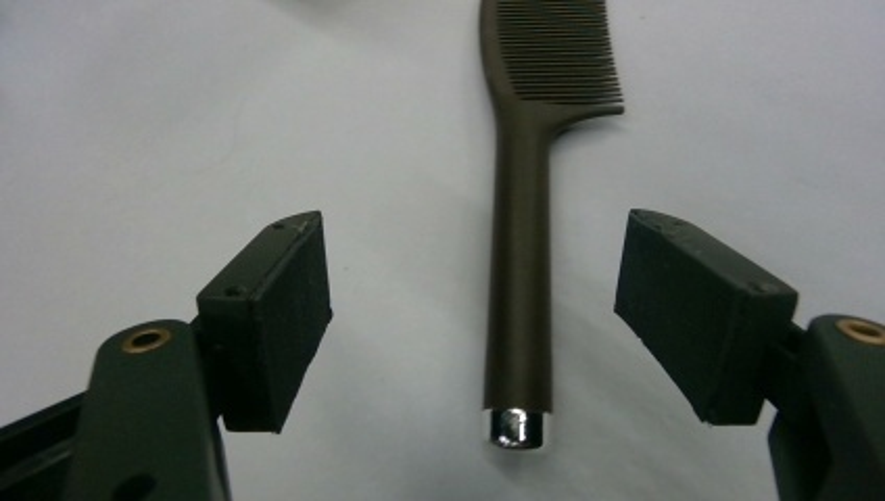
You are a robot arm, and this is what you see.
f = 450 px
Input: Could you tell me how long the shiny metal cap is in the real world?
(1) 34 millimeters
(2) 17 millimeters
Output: 2
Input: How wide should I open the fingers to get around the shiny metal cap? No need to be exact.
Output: 10 millimeters
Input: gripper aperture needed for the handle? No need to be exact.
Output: 17 millimeters
